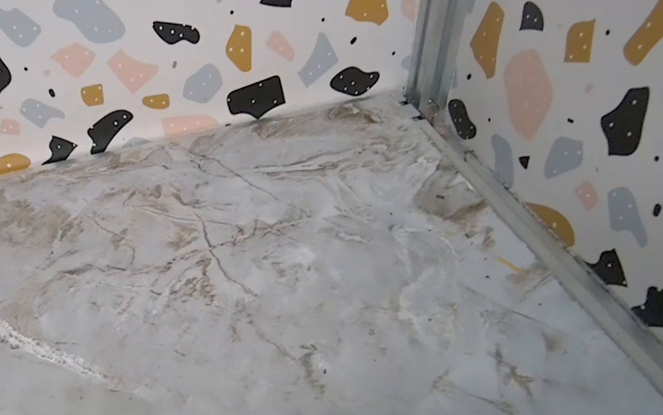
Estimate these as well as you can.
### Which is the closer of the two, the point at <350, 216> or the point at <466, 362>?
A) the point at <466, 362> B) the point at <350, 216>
A) the point at <466, 362>

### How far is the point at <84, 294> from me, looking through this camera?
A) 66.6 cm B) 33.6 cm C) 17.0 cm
B) 33.6 cm

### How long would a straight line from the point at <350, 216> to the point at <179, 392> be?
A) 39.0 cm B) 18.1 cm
B) 18.1 cm

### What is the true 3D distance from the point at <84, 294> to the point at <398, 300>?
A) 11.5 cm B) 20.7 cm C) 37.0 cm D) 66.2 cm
B) 20.7 cm

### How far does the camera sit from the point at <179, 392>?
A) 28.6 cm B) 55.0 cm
A) 28.6 cm

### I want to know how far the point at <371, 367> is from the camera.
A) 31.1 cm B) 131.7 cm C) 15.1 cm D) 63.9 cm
A) 31.1 cm

